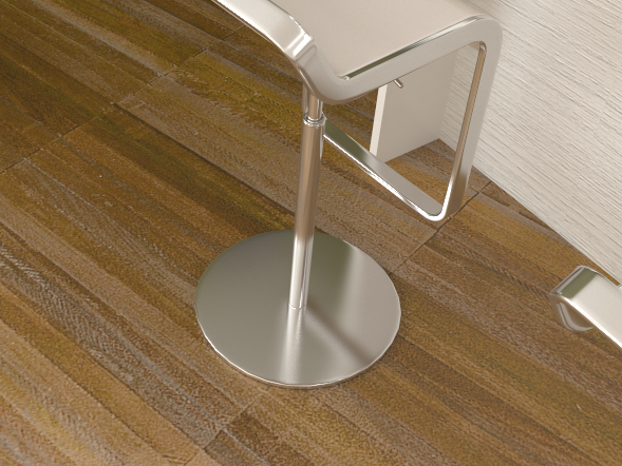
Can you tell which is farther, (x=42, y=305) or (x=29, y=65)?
(x=29, y=65)

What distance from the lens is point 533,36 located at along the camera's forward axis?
197 cm

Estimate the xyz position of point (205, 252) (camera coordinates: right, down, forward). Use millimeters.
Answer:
(-230, 43, 2026)

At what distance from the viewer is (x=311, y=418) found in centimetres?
175

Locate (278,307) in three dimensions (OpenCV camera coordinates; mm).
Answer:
(-68, 152, 1917)

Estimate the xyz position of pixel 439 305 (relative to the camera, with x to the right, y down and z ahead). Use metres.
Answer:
(0.26, 0.15, 1.97)

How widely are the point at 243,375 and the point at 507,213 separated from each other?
759 mm

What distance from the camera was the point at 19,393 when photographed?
173 cm

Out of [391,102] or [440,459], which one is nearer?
[440,459]

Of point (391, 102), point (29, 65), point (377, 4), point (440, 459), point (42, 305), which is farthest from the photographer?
point (29, 65)

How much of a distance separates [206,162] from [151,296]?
44 centimetres

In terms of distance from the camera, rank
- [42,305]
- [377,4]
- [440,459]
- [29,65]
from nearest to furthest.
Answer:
[377,4] < [440,459] < [42,305] < [29,65]

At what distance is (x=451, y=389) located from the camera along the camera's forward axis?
182 cm

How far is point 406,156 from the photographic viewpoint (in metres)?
2.30

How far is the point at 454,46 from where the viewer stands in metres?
1.38

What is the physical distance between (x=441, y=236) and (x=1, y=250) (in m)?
0.97

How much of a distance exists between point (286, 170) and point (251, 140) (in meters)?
0.14

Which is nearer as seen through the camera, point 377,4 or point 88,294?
point 377,4

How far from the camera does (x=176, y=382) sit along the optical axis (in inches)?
70.1

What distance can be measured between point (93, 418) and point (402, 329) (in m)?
0.64

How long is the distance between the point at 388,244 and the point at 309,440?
21.2 inches

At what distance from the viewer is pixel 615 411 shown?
1.82m

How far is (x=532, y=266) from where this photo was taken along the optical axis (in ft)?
6.79
